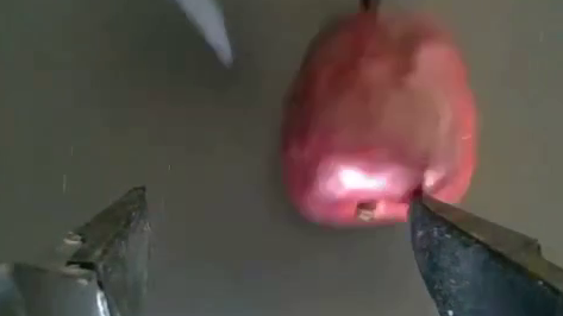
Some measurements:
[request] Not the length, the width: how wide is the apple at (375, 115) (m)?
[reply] About 0.061 m, judging by the image.
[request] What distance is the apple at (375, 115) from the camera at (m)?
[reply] 0.110 m, roughly.
